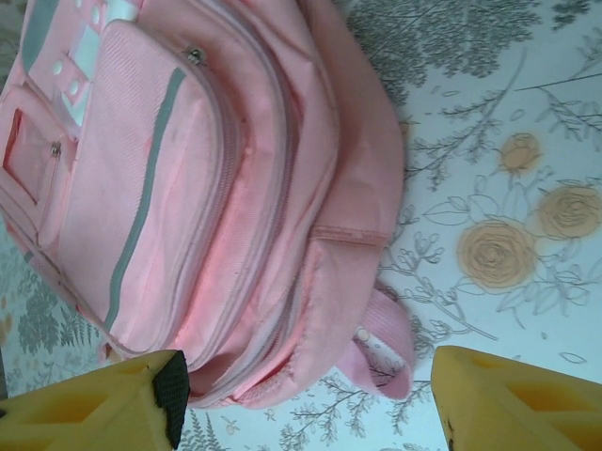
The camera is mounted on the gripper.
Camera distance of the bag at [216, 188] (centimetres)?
~20.1 centimetres
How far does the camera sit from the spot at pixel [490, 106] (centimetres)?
~20.3 centimetres
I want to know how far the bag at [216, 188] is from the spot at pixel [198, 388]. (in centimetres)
~14.2 centimetres
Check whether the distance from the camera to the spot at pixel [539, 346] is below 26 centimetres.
yes
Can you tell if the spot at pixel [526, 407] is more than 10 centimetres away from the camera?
no
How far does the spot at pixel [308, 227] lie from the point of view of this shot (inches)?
~7.7 inches
